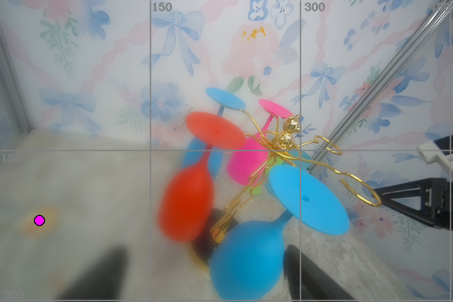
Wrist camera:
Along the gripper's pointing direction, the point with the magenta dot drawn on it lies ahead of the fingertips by 19.7cm.
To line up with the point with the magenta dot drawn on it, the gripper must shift left.
